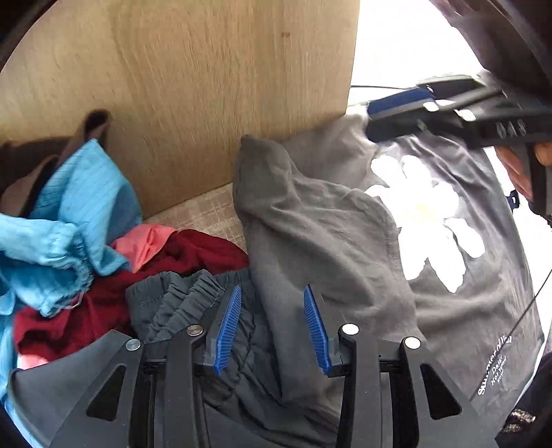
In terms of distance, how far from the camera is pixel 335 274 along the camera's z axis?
0.476ft

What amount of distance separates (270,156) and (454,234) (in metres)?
0.286

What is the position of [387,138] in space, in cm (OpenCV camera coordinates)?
(14.7, -12.3, 22.3)

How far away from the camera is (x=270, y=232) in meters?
0.157

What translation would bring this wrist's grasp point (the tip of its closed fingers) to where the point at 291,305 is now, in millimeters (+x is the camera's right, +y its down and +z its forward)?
(12, 12, 1)

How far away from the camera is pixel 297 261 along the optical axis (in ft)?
0.492

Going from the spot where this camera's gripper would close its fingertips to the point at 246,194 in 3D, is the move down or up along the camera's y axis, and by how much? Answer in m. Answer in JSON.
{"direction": "up", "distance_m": 0.065}

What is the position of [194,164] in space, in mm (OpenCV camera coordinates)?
(-93, -81, 227)

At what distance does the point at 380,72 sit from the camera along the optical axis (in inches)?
13.63

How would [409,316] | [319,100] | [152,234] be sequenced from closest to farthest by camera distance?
[409,316]
[152,234]
[319,100]

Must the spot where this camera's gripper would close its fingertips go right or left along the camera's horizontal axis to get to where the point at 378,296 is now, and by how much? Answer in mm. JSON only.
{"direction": "right", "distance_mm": 79}

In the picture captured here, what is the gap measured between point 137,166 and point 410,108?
12.44 inches

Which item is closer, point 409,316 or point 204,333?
point 204,333

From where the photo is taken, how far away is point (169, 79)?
137 mm

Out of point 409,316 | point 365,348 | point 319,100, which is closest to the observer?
point 365,348

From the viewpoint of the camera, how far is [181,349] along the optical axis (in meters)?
0.062

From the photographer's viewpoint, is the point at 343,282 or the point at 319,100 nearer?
the point at 343,282

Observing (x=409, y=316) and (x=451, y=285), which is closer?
(x=409, y=316)

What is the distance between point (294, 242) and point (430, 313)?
170 mm

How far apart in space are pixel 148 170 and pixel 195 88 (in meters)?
0.102

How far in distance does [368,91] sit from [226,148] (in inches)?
14.92

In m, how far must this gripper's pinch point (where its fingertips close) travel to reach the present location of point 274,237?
0.040

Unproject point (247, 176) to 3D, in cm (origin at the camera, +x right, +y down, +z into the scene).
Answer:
(-2.1, -4.7, 16.9)

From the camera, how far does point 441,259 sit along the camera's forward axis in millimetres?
208

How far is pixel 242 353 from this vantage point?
12.7 centimetres

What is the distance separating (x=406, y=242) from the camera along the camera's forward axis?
0.217m

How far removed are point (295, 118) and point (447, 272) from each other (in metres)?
0.282
